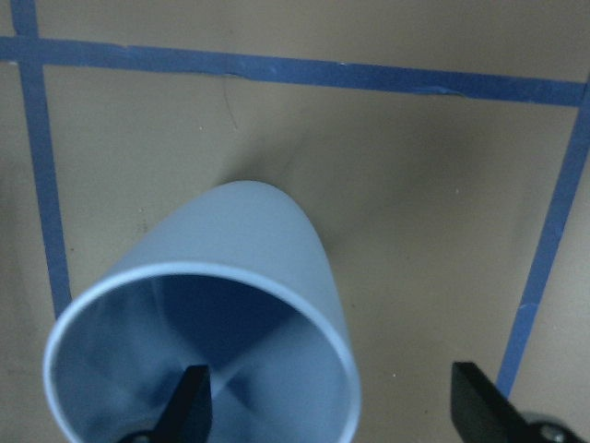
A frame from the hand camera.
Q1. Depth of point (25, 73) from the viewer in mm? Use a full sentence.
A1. Point (25, 73) has a depth from the camera of 175 mm.

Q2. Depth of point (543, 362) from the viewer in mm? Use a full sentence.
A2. Point (543, 362) has a depth from the camera of 224 mm.

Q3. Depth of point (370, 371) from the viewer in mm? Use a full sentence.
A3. Point (370, 371) has a depth from the camera of 228 mm.

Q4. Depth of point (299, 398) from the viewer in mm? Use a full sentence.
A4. Point (299, 398) has a depth from the camera of 139 mm.

